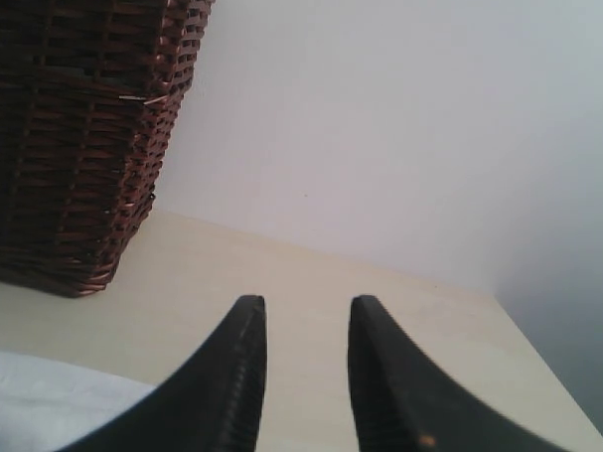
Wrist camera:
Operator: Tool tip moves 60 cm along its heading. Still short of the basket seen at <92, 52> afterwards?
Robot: No.
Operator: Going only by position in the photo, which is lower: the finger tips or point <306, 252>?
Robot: The finger tips.
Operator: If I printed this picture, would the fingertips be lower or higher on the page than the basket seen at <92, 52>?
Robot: Lower.
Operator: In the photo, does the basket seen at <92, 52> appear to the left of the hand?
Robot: Yes.
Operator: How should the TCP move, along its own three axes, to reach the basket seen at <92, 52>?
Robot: 15.8 cm to the left, 4.2 cm up, 28.8 cm forward.
